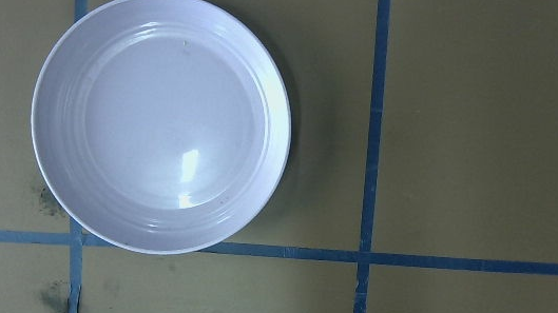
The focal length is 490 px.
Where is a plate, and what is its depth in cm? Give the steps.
Location: (161, 109)
Opposite edges: (32, 123), (289, 123)
Size in pixels = 289 - 32 = 257 px
True size ~ 20.0 cm
Depth = focal length * true size / size in pixels = 490 * 20.0 / 257 = 38.1 cm
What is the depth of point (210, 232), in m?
0.39
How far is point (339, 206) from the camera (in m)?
0.41
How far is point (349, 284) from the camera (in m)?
0.41
